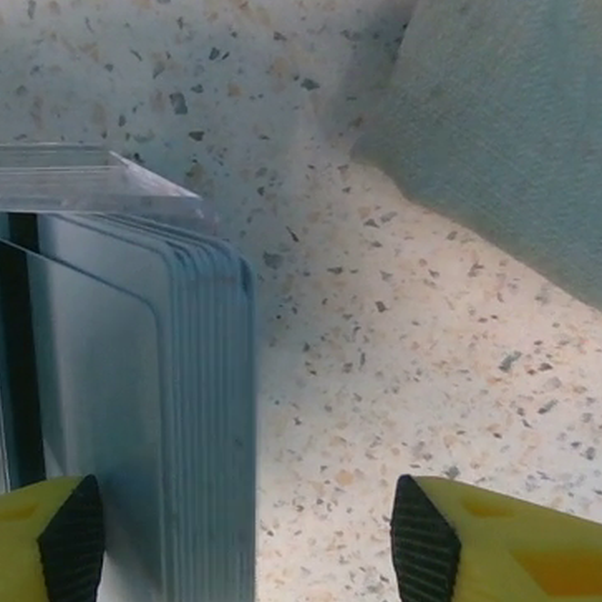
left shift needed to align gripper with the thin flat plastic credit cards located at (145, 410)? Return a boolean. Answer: true
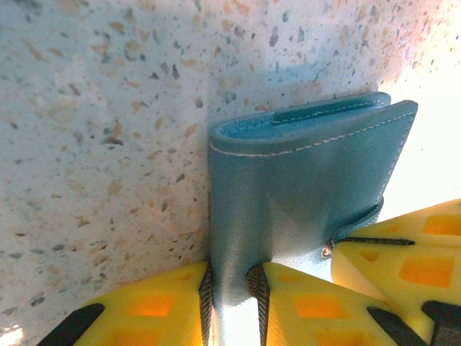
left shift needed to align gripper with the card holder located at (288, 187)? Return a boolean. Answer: false
